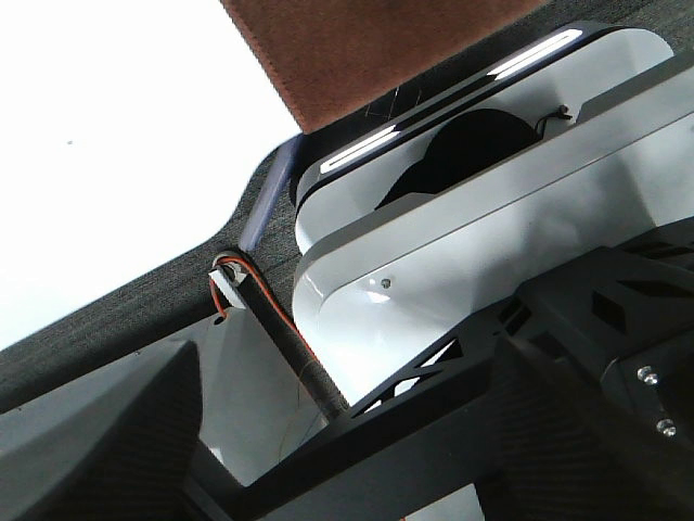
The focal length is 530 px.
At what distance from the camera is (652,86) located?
449mm

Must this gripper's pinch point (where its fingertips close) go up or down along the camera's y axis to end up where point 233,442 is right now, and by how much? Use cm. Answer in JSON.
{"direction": "down", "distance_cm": 34.0}

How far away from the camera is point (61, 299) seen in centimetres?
28.4

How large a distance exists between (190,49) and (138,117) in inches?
1.56

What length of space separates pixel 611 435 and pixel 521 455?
0.096 feet

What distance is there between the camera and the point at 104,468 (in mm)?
75

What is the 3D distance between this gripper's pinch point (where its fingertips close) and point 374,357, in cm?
43.8

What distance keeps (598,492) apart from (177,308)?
4.366ft

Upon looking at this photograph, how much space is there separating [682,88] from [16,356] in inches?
58.48

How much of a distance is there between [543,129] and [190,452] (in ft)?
2.00

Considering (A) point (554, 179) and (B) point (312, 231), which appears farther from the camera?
(B) point (312, 231)

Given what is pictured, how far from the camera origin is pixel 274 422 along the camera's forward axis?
1.11 meters

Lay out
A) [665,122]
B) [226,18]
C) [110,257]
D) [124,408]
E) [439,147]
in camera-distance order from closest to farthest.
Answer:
[124,408]
[226,18]
[110,257]
[665,122]
[439,147]

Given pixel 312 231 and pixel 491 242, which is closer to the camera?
pixel 491 242

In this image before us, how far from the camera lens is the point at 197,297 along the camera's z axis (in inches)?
51.63

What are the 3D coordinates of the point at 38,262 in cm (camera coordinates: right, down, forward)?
(-15.4, 1.3, 27.2)

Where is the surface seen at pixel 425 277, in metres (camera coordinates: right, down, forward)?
(0.076, 0.039, 0.508)

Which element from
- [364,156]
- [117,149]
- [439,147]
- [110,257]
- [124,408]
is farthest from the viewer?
[364,156]

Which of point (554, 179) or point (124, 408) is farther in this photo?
point (554, 179)

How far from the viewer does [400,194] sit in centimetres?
63.9

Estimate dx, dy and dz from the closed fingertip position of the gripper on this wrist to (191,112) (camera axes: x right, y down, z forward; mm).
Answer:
(-70, -88, 123)

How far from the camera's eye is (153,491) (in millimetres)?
94

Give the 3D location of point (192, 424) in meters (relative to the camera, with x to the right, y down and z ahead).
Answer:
(-0.032, 0.039, 0.113)

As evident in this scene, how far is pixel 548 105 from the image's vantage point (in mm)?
635

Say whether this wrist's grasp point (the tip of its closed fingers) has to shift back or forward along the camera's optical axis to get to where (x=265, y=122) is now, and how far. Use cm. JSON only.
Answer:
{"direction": "forward", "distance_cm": 12.7}

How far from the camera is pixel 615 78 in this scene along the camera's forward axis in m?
0.63

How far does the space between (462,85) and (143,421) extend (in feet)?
2.38
